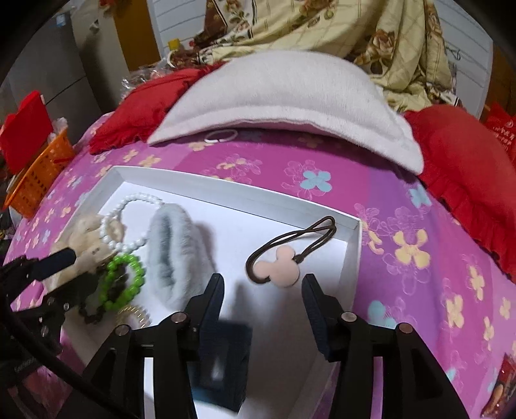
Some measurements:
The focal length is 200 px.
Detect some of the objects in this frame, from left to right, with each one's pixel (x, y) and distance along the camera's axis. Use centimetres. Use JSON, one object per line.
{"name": "white bangle", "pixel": [119, 247], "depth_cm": 17.4}
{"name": "green bead bracelet", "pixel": [133, 261], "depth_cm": 16.8}
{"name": "red pillow", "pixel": [144, 109], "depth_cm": 31.6}
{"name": "white bangle", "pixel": [231, 134], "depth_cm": 28.8}
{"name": "pink mouse hair tie", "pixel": [284, 271], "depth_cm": 15.2}
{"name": "white box", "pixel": [287, 375], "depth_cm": 11.2}
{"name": "white pillow", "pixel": [312, 92], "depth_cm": 19.4}

